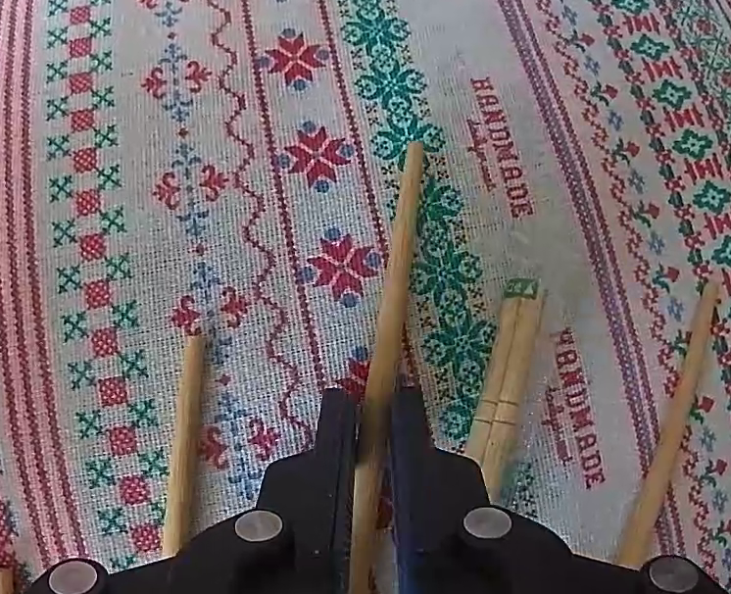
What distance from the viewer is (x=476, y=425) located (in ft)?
0.439

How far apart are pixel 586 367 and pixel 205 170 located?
0.105 meters

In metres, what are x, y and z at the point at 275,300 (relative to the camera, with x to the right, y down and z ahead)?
(-0.020, 0.001, 0.135)

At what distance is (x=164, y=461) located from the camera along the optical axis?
12.4 cm

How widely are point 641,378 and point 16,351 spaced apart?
0.155m

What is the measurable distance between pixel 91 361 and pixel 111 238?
0.029 meters

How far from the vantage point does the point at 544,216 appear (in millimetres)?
150

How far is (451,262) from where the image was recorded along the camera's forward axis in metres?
0.143

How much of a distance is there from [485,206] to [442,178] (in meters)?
0.013

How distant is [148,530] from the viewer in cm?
12.0

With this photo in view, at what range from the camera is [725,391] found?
0.488 feet

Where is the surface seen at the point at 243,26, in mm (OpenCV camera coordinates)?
(-33, -71, 146)

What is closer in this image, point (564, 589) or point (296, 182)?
point (564, 589)

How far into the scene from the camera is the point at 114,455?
0.400 ft

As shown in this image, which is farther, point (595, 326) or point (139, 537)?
point (595, 326)

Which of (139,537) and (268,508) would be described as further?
(139,537)

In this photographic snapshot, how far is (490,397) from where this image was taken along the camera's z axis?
136mm

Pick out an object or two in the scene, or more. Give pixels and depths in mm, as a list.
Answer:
- long chopstick [400,258]: 140 mm
